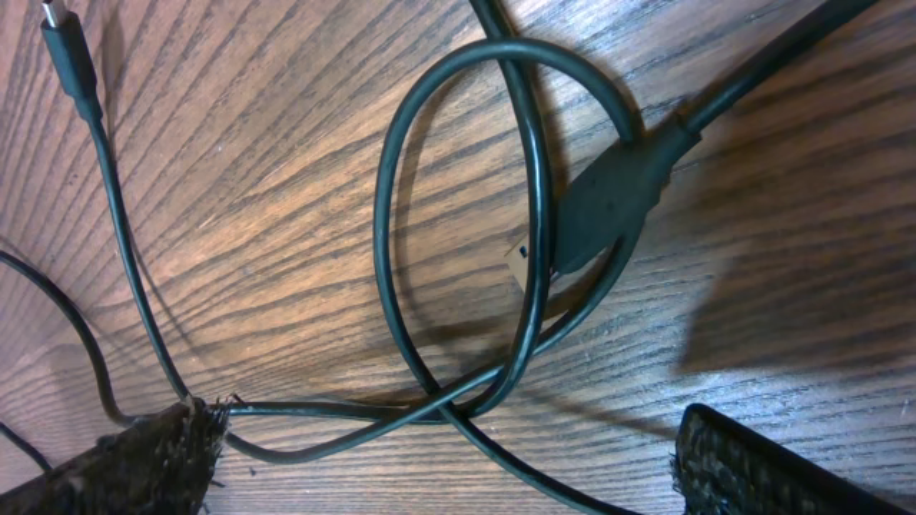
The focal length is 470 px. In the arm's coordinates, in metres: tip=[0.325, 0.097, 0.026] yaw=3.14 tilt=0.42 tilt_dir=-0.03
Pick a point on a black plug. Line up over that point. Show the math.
Black plug: at (62, 29)
Spot straight below the gripper: (509, 335)
Offset right in the image ≈ -0.136 m
Offset up in the image ≈ 0.076 m
Image right, in the arm's axes = (cos(yaw), sin(yaw)) = (cos(3.14), sin(3.14)) = (-1.000, 0.002)
Image up, in the arm's axes = (-sin(yaw), cos(yaw)) = (-0.002, -1.000)
Move = offset right × image right + offset up × image up = -0.136 × (-1.000, 0.002) + 0.076 × (-0.002, -1.000) = (0.136, -0.076) m
Goal = tip + move = (0.325, 0.097) + (0.136, -0.076) = (0.461, 0.021) m
Length of the move = √(0.136² + (-0.076)²) = 0.156 m
Lined up before the move (within 0.02 m)? 0.156 ≥ 0.02, so no
